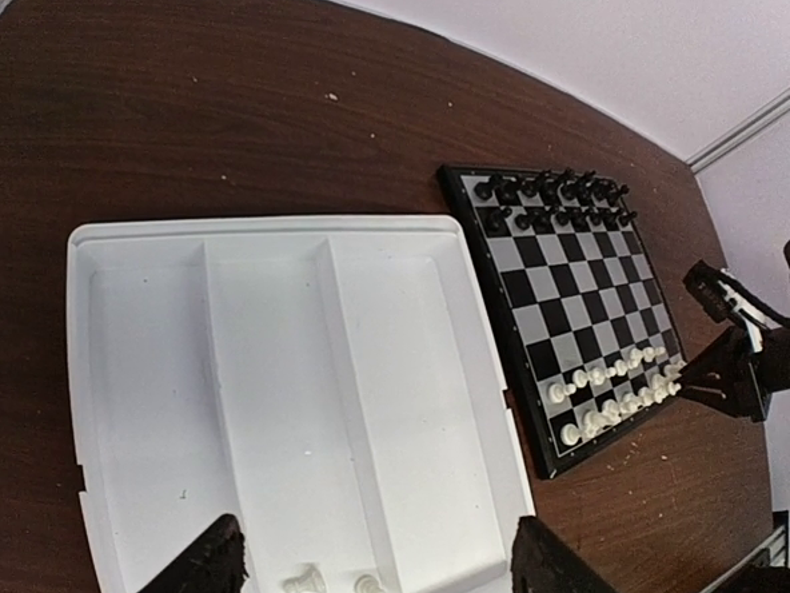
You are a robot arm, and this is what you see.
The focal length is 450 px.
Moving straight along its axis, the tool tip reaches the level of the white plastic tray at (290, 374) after 6.9 in.
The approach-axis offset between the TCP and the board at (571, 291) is 12.1 in.
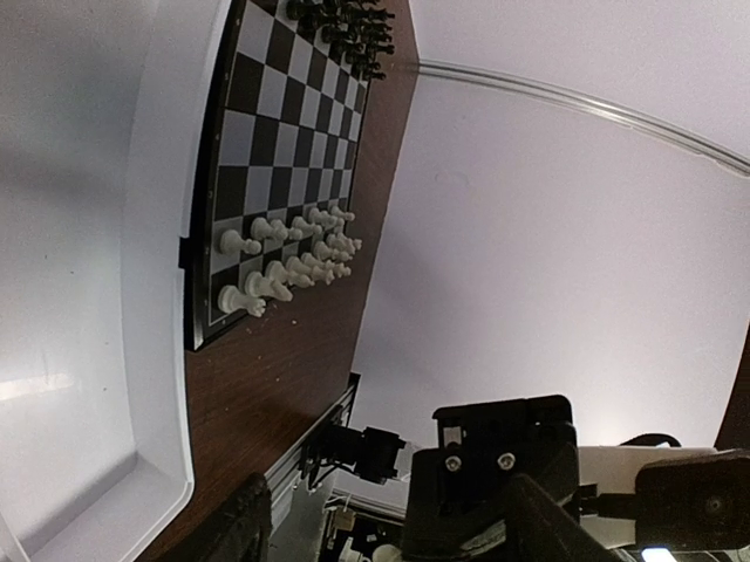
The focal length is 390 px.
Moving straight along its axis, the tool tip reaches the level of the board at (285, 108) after 8.4 in.
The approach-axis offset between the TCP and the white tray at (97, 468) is 1.5 in.
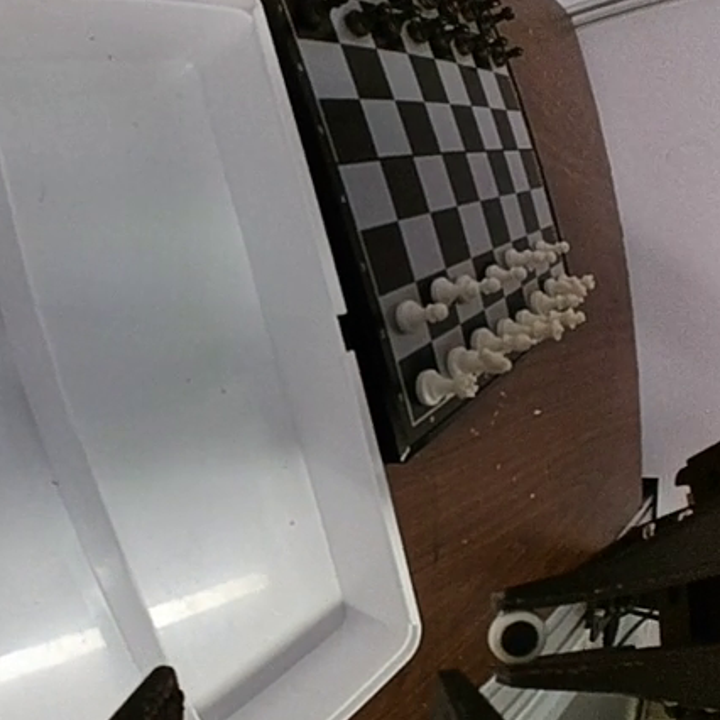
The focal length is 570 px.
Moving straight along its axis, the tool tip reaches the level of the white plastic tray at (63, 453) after 3.2 in.
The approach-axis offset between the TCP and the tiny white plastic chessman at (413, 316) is 7.6 in.
